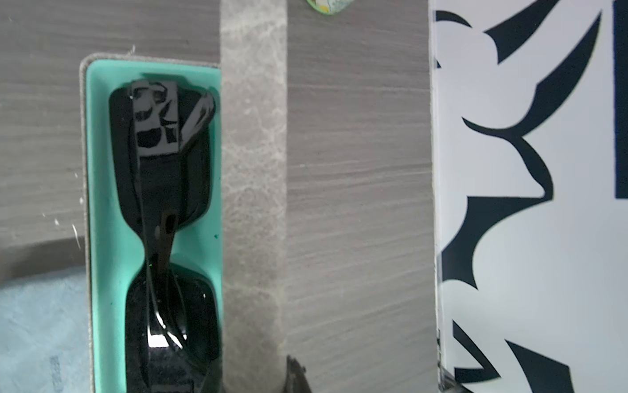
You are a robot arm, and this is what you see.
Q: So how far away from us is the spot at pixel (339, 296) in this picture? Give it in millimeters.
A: 309 mm
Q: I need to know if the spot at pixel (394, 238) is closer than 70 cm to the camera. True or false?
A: True
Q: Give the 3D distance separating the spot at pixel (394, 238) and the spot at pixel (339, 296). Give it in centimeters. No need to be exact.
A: 9 cm
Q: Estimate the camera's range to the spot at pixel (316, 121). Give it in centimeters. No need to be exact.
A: 29 cm
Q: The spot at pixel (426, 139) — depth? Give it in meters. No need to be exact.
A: 0.37 m
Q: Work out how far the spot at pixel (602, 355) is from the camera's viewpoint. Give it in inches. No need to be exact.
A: 14 in
